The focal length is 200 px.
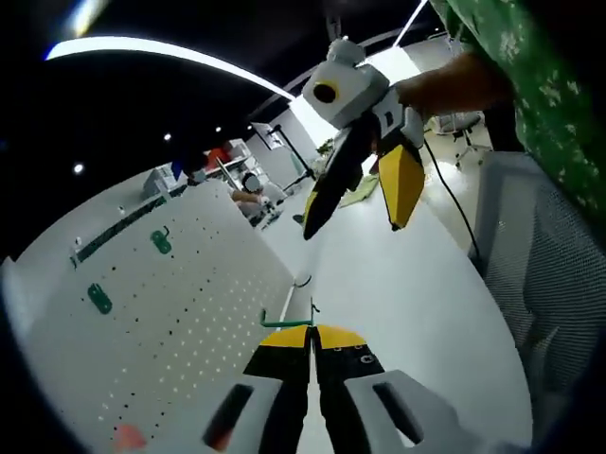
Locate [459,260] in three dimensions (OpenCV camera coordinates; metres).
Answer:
(0.269, 0.051, 0.278)

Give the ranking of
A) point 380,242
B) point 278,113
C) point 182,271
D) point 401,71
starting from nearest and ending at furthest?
point 182,271, point 380,242, point 401,71, point 278,113

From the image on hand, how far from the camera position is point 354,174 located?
0.201 metres

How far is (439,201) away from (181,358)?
7.124 feet

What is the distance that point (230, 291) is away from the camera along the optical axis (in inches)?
14.49

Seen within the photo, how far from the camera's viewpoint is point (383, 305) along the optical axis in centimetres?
32.3

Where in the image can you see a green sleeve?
(530,66)

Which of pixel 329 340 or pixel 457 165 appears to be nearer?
pixel 329 340

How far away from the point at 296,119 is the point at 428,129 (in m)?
3.579

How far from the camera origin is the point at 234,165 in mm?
4122

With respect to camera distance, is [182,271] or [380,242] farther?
[380,242]

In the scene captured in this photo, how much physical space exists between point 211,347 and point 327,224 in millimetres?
632

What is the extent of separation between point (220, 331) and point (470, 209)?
189.0 cm

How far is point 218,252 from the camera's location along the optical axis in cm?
38.6

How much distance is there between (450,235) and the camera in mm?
341

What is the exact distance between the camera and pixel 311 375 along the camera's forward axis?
27.5 centimetres

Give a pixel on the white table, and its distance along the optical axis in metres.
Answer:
(397, 284), 0.343 metres

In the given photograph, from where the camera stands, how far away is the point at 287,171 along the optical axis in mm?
5176

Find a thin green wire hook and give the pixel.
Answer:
[282, 323]

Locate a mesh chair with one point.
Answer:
(549,273)

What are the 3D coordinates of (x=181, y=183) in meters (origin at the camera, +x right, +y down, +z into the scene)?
(-1.882, -0.710, 2.480)
